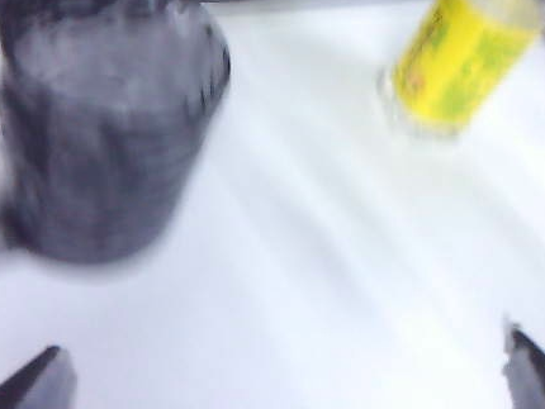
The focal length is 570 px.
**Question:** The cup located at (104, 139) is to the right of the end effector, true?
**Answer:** no

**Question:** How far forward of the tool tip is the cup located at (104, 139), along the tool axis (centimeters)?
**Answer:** 9.5 centimeters

